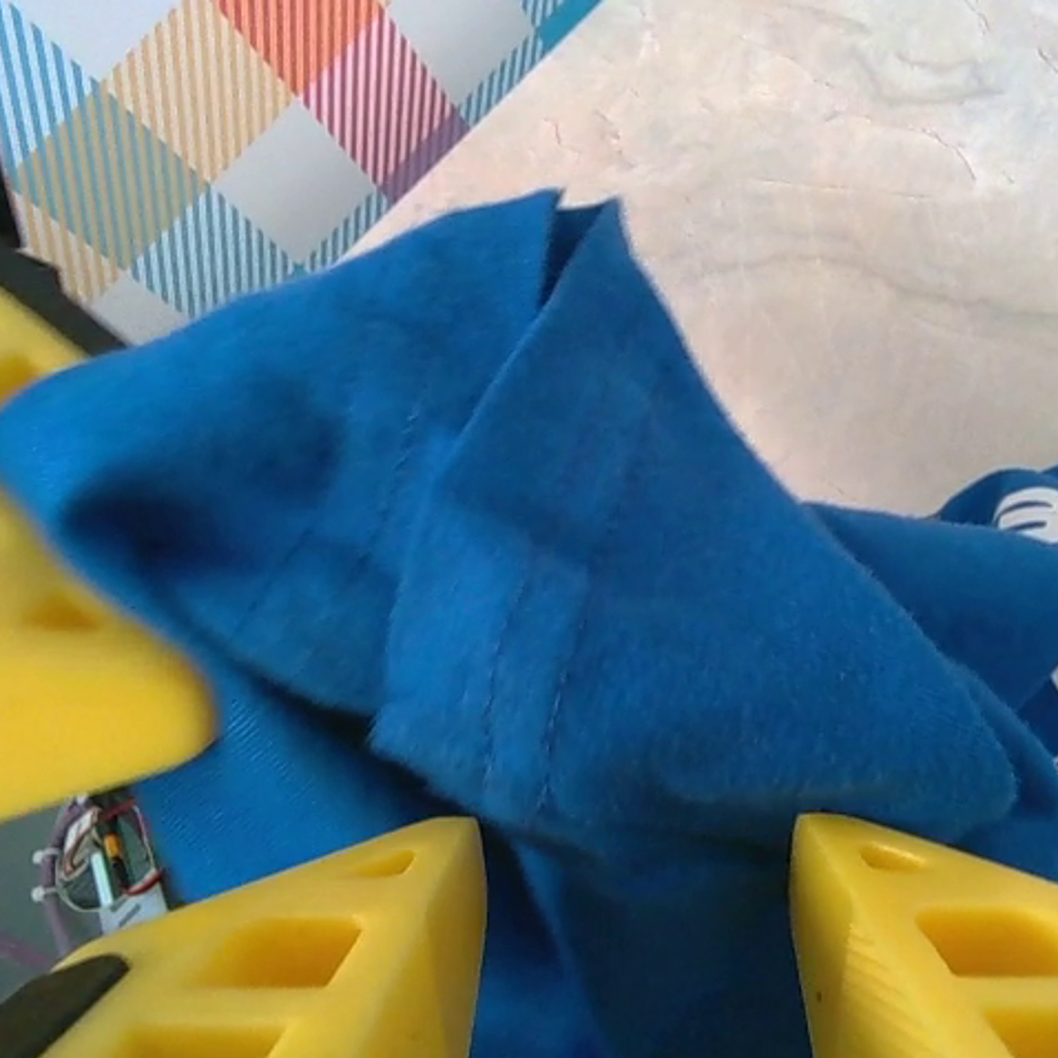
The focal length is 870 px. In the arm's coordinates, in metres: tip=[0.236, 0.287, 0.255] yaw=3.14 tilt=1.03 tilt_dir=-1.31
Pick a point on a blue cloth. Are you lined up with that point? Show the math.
Blue cloth: at (476, 563)
Spot straight below the gripper: (634, 862)
Gap right in the image ≈ -0.002 m
Gap up in the image ≈ 0.022 m
Image right, in the arm's axes = (cos(yaw), sin(yaw)) = (cos(3.14), sin(3.14)) = (-1.000, 0.002)
Image up, in the arm's axes = (-sin(yaw), cos(yaw)) = (-0.002, -1.000)
Move = gap right × image right + gap up × image up = -0.002 × (-1.000, 0.002) + 0.022 × (-0.002, -1.000) = (0.002, -0.022) m
Target = tip + move = (0.236, 0.287) + (0.002, -0.022) = (0.238, 0.265) m
Length of the move = √(0.002² + (-0.022)²) = 0.022 m
Lined up (within 0.02 m)? 0.022 ≥ 0.02, so no
